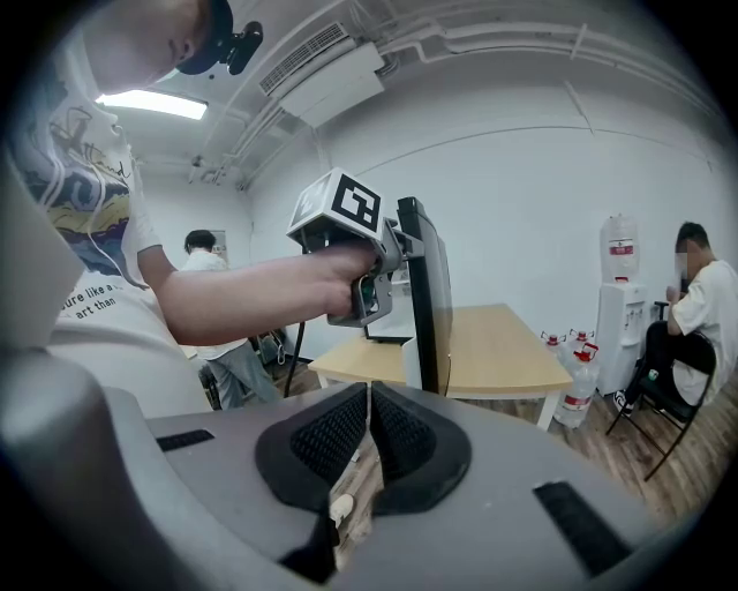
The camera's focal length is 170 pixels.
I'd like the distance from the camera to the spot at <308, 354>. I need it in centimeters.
Approximately 238.1cm
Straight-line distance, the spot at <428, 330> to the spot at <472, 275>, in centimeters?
Approximately 119.5cm
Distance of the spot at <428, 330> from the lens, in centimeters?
Approximately 31.7cm
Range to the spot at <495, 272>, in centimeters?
Approximately 117.8cm
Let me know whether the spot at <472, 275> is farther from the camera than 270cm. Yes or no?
No
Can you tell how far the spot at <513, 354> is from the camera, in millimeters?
Approximately 531mm
